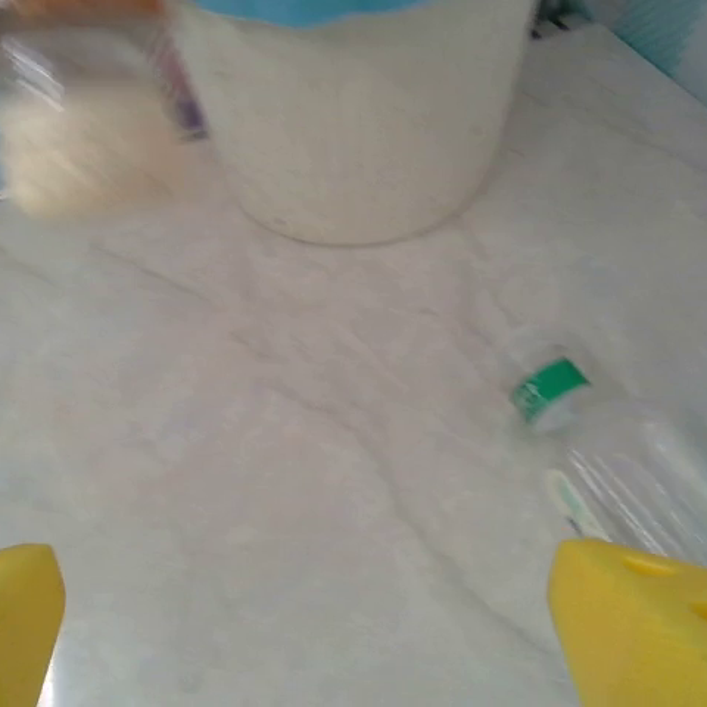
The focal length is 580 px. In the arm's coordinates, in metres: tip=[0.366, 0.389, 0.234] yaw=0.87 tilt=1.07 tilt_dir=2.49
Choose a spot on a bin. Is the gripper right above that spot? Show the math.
Bin: pixel (348, 134)
Going straight down, the gripper lands at: (344, 694)
Error right in the image ≈ 0.018 m
Error up in the image ≈ 0.268 m
Image right, in the arm's axes = (cos(yaw), sin(yaw)) = (cos(0.87), sin(0.87)) = (0.645, 0.764)
Image up, in the arm's axes = (-sin(yaw), cos(yaw)) = (-0.764, 0.645)
Move = error right × image right + error up × image up = 0.018 × (0.645, 0.764) + 0.268 × (-0.764, 0.645) = (-0.193, 0.187) m
Target = tip + move = (0.366, 0.389) + (-0.193, 0.187) = (0.173, 0.576) m
Length of the move = √((-0.193)² + 0.187²) = 0.269 m
Lined up (within 0.02 m)? 0.269 ≥ 0.02, so no
